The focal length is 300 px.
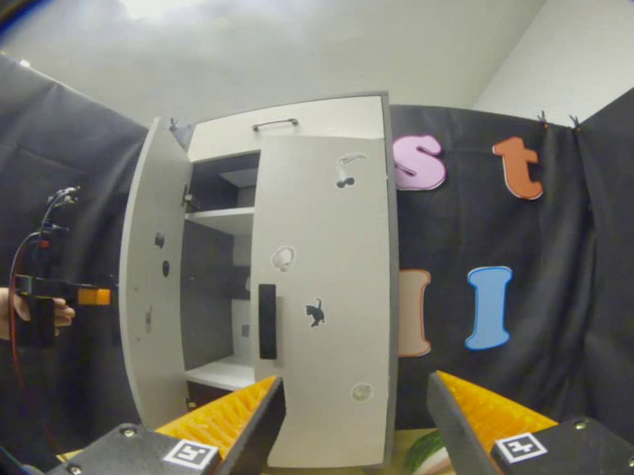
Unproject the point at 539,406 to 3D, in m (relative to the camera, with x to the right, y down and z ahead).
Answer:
(0.839, 0.725, 0.667)

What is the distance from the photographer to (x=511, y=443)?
0.053 metres

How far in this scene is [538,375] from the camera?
0.704 meters

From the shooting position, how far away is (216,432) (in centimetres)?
8.4

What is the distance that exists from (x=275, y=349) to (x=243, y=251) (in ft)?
1.620

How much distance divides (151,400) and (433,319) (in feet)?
2.792

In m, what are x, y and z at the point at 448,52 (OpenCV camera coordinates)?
(1.017, -1.802, 1.753)

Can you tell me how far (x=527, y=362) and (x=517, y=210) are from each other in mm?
630

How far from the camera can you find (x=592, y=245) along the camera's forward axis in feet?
2.350

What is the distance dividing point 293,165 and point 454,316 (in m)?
0.722

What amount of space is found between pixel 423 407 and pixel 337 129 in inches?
40.49

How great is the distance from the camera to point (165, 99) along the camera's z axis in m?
2.272

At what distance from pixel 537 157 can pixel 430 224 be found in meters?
0.586

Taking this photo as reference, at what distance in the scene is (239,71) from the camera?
81.70 inches

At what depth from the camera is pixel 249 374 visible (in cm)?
66.9

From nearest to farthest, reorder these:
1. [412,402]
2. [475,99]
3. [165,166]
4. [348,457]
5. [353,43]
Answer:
[348,457] < [165,166] < [412,402] < [353,43] < [475,99]

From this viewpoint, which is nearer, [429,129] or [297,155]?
[297,155]

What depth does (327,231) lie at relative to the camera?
581mm

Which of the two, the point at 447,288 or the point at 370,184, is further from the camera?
the point at 447,288

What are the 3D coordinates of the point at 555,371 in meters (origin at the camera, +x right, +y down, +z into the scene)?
(0.877, 0.557, 0.683)

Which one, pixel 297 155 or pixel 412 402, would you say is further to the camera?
pixel 412 402

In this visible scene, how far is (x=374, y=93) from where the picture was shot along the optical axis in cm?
65.6

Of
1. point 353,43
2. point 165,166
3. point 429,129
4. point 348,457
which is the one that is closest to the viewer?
point 348,457
